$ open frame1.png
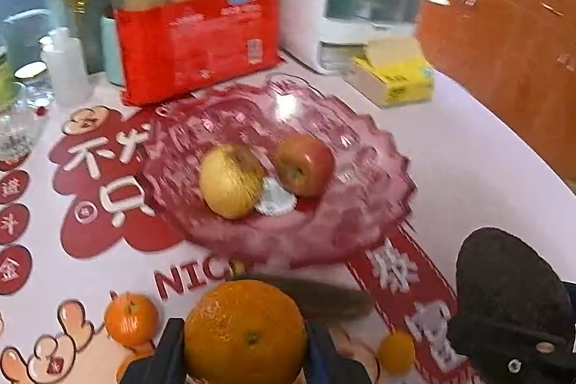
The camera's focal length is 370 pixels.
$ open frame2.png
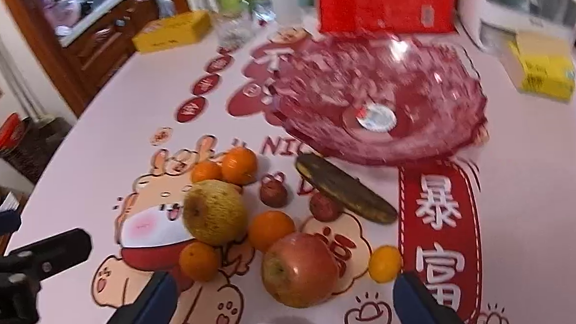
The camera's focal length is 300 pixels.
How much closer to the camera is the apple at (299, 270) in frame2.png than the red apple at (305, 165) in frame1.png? 11.1 cm
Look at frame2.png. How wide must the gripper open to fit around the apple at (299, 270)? 6.5 cm
